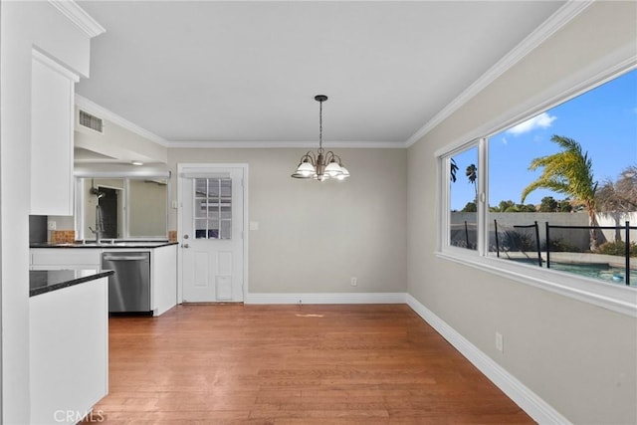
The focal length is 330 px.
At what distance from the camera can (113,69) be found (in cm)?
253

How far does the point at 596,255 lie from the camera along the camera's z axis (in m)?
1.81

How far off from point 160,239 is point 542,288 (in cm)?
479

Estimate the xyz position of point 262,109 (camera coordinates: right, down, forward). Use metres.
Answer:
(-0.59, -1.07, 3.48)

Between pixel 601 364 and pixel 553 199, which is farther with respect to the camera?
pixel 553 199

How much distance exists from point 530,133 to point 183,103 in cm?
300

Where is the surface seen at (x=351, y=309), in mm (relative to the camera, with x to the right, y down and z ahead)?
(461, 1334, 4621)

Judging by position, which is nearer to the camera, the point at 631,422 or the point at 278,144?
the point at 631,422

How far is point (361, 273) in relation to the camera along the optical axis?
494 centimetres

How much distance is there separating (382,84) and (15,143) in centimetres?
243

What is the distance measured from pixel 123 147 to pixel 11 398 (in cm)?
306

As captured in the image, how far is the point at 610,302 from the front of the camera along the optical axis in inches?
61.9

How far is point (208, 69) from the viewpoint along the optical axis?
2.54 metres

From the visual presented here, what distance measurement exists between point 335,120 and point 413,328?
2.53m

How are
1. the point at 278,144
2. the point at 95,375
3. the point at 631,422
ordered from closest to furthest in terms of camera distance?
the point at 631,422 → the point at 95,375 → the point at 278,144

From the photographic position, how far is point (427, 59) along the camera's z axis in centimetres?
238

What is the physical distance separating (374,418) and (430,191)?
267cm

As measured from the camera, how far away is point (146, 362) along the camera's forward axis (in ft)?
9.58

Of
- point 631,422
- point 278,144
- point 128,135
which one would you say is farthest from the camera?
point 278,144

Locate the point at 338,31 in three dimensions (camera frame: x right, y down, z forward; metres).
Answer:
(0.12, -1.10, 2.03)

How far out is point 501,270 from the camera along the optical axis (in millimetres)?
2451

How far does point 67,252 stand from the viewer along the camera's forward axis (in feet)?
13.4

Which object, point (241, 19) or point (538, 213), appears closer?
point (241, 19)
